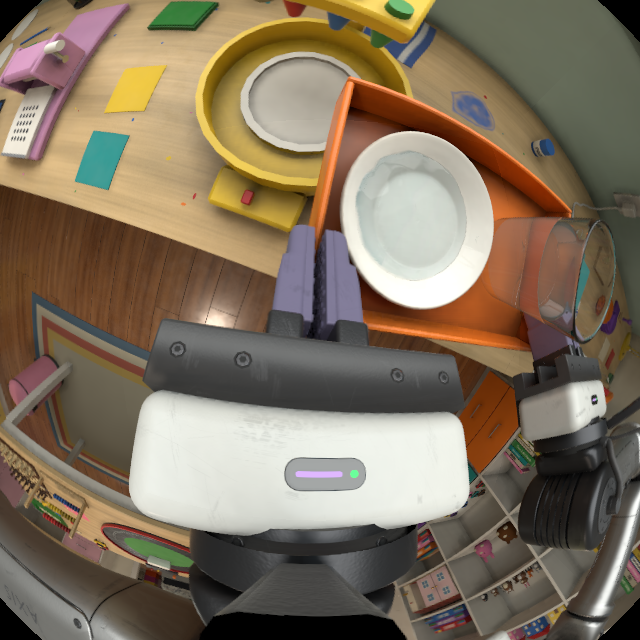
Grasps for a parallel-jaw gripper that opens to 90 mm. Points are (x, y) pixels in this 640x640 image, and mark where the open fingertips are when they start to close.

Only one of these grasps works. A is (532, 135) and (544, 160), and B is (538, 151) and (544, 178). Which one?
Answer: A

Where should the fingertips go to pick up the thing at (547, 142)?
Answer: [[534, 135], [542, 161]]

